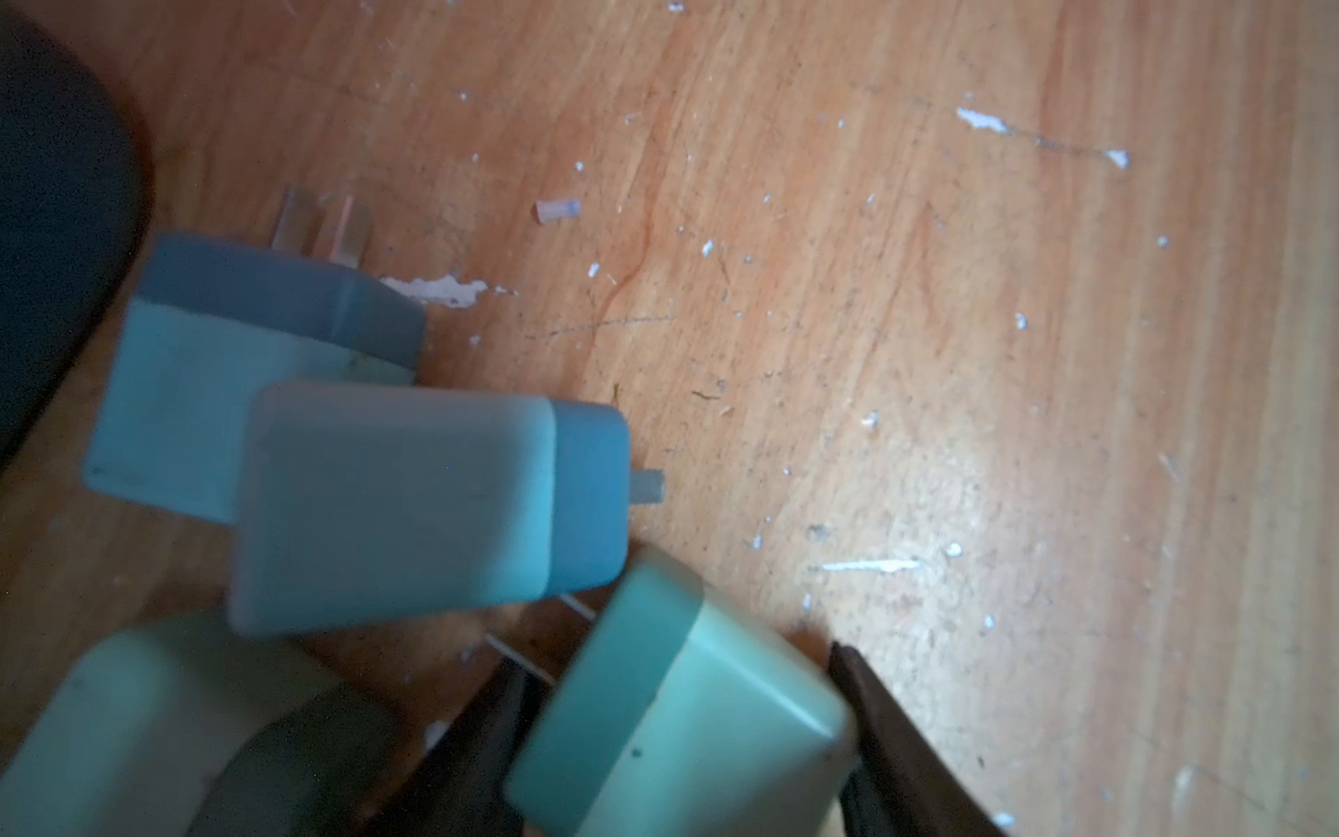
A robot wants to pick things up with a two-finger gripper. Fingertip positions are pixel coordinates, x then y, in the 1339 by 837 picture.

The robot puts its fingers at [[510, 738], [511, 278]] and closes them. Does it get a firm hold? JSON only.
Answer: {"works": true}

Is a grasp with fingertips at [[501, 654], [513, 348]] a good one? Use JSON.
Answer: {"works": true}

